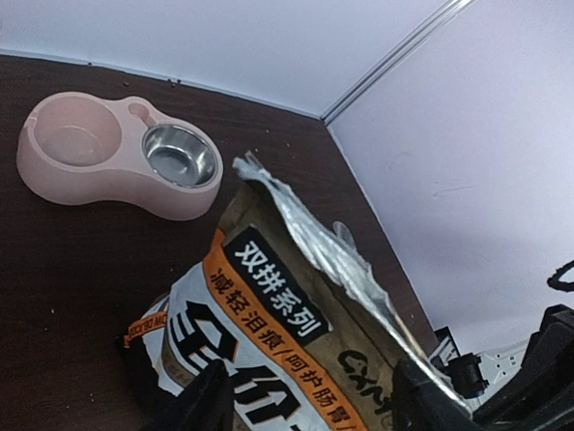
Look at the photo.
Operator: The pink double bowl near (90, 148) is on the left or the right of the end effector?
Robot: left
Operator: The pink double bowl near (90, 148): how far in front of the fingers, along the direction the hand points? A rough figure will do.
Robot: 12 in
